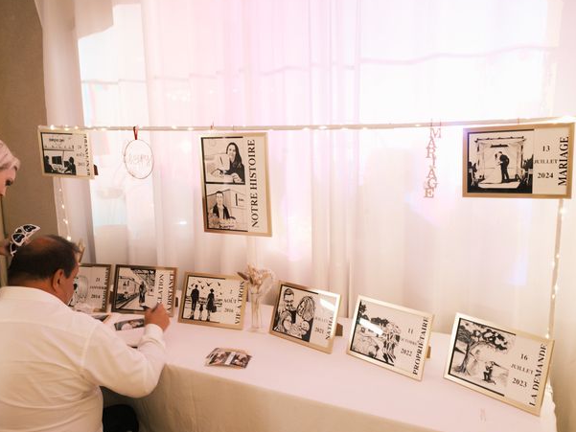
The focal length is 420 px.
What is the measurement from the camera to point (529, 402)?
46.0 inches

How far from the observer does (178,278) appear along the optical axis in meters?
2.15

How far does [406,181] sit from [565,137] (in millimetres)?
588

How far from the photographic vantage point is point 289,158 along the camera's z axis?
1.81m

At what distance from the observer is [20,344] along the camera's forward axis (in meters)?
1.07

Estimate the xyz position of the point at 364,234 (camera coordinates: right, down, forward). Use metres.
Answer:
(0.32, 0.08, 1.73)

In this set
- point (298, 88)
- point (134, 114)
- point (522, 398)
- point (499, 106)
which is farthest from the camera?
point (134, 114)

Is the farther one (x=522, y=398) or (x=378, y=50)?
(x=378, y=50)

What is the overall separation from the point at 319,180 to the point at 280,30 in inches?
25.3

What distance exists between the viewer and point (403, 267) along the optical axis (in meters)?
1.70

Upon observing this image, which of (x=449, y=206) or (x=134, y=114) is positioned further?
(x=134, y=114)

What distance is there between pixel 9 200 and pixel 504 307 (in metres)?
2.77

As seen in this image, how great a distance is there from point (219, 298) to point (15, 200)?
1.68 meters

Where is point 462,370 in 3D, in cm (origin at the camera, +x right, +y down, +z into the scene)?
(54, 48, 130)

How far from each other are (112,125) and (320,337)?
1486 mm

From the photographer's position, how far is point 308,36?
5.49ft

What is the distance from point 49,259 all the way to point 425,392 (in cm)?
118

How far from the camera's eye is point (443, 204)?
62.4 inches

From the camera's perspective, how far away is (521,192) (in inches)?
47.3

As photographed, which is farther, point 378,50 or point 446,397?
point 378,50

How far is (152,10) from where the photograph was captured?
1887mm

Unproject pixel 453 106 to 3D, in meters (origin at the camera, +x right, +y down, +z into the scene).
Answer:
(0.60, -0.40, 1.53)

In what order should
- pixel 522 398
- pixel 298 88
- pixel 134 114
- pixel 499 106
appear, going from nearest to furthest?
pixel 522 398 → pixel 499 106 → pixel 298 88 → pixel 134 114
